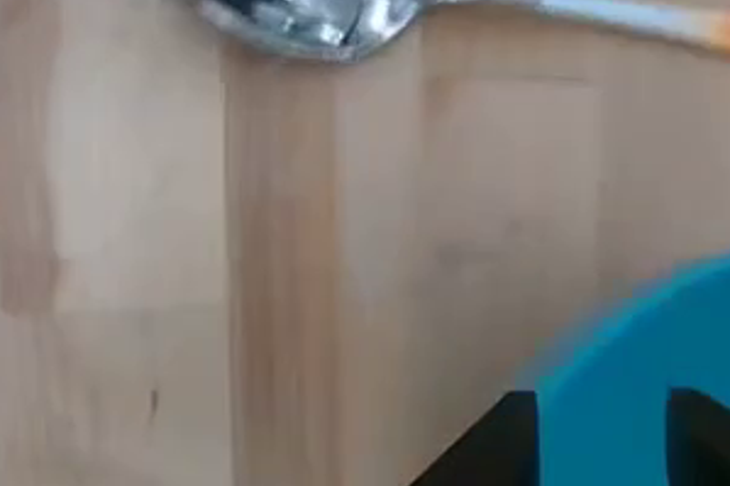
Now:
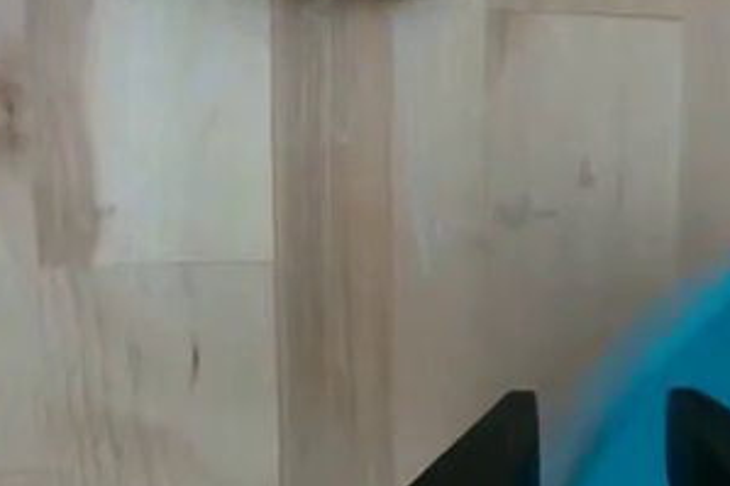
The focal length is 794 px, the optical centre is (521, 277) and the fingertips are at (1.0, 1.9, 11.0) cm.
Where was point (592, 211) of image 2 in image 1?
[518, 255]
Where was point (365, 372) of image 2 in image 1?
[313, 407]
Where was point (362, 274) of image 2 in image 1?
[310, 316]
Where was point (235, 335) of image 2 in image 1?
[193, 374]
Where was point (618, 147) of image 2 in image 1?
[541, 198]
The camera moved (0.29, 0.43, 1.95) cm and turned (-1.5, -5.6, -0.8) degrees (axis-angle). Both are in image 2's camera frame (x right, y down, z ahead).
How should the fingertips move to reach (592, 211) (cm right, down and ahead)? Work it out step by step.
Same point in image 1: (518, 255)
Lens distortion: small
With the camera's turn undone = (518, 255) rotated by (1.5, 5.6, 0.8) degrees = (596, 235)
Disparity in y = 235 - 211 = 24 px
Pixels from centre = 235 - 277 = -42 px
Depth = (focal length * move down - pixels from centre * move ahead) / disparity = (794 * 0.43 - (-42) * 1.95) / 24 = (341.42 - (-81.9)) / 24 = 423.32 / 24 = 17.6 cm
Right of the camera = (x - centre x) * depth / focal length = (592 - 521) * 17.6 / 794 = 1.6 cm
Down from the camera = (y - centre y) * depth / focal length = (211 - 277) * 17.6 / 794 = -1.5 cm
Offset = (right, down, depth) - fingertips = (1.6, -1.5, 17.6) - (1.0, 1.9, 11.0) = (0.6, -3.4, 6.6) cm
Would the fingertips close on that exact spot? no
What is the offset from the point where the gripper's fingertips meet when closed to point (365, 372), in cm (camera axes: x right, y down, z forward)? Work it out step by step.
Same point in image 1: (313, 407)
Lens distortion: small
With the camera's turn undone = (313, 407) rotated by (1.5, 5.6, 0.8) degrees = (393, 381)
Disparity in x = 393 - 365 = 28 px
Pixels from centre = 393 - 521 = -128 px
Depth = (focal length * move right - pixels from centre * move ahead) / disparity = (794 * 0.29 - (-128) * 1.95) / 28 = (230.26 - (-249.6)) / 28 = 479.86 / 28 = 17.1 cm
Right of the camera = (x - centre x) * depth / focal length = (365 - 521) * 17.1 / 794 = -3.4 cm
Down from the camera = (y - centre y) * depth / focal length = (372 - 277) * 17.1 / 794 = 2.0 cm
Offset = (right, down, depth) - fingertips = (-3.4, 2.0, 17.1) - (1.0, 1.9, 11.0) = (-4.4, 0.1, 6.1) cm
Would the fingertips close on that exact spot? no
